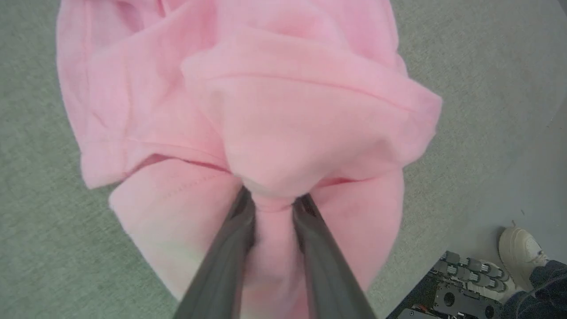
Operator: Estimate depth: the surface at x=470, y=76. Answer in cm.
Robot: 19.2 cm
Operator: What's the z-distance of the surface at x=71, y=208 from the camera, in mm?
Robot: 102 mm
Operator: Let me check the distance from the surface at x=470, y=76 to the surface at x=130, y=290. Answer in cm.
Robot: 29.4 cm
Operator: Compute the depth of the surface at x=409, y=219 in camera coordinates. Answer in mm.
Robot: 159 mm
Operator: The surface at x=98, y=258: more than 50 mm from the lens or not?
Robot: Yes
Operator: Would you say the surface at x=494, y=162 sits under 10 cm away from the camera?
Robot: No
